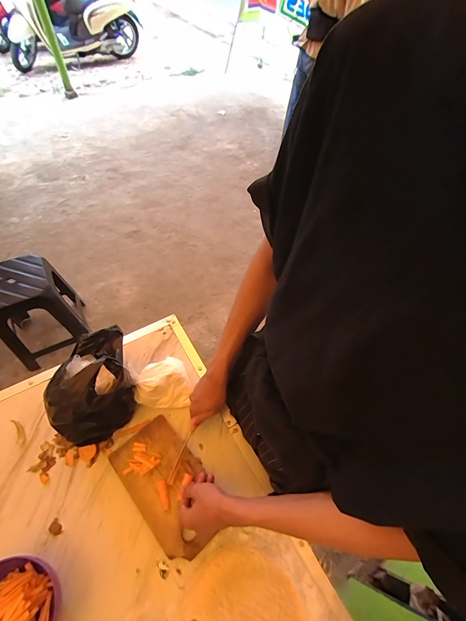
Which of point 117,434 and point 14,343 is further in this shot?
point 14,343

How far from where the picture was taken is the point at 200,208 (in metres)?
2.18

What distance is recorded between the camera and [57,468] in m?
0.57

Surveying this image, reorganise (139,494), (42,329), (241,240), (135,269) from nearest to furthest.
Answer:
(139,494)
(42,329)
(135,269)
(241,240)

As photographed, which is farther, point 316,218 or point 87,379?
point 87,379

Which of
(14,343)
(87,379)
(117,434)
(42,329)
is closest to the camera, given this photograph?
(87,379)

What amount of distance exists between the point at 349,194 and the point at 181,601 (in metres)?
0.67

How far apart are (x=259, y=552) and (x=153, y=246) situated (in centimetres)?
176.0

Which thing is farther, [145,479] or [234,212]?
[234,212]

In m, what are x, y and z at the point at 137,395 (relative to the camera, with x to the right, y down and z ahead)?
(-0.210, 0.186, 0.619)

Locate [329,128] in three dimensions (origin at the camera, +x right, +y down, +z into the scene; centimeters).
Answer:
(8.2, -15.4, 23.8)

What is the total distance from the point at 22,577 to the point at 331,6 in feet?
9.44

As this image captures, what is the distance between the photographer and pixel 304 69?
208.1cm

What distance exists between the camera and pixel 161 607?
47.4 centimetres

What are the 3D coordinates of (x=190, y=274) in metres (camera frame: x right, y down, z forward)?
(-0.268, -0.227, 1.791)

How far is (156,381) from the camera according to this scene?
62.0cm

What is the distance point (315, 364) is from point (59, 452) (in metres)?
0.59

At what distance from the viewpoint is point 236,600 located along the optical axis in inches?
19.11

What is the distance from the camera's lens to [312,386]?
11.95 inches

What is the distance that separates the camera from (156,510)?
1.742ft

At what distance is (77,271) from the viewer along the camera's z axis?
1769 mm

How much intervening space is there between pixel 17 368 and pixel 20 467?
1012 mm

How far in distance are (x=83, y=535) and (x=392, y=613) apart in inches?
29.06
